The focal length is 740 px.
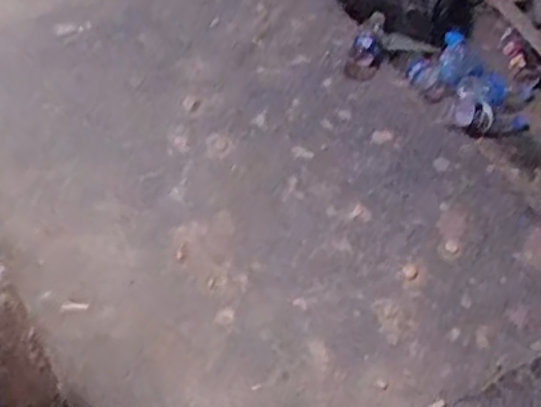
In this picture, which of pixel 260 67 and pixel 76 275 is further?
pixel 260 67

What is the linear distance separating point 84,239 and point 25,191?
161 millimetres

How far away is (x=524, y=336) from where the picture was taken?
1375mm

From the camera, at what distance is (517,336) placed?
137.5 centimetres

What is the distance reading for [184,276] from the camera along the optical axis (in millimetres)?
1459

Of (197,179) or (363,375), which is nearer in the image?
(363,375)

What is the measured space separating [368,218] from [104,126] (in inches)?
22.22

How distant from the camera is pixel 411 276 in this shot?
4.760 feet

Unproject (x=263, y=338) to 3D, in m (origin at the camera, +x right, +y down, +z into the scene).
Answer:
(-0.014, 0.263, 1.449)

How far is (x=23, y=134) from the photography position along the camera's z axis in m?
1.484

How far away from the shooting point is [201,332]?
1428 millimetres

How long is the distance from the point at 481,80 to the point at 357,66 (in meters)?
0.269

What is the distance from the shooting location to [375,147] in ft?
4.946

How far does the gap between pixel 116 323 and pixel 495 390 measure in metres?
0.708

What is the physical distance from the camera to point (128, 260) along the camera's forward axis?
4.674 feet

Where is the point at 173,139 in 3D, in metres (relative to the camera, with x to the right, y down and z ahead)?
(-0.198, -0.131, 1.550)

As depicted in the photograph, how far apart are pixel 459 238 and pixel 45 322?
822 mm

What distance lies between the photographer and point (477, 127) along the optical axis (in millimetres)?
1525

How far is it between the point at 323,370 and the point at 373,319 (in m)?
0.163

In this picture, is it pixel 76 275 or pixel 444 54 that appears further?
pixel 444 54

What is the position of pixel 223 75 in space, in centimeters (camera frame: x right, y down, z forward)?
(-10.0, -27.3, 160.9)
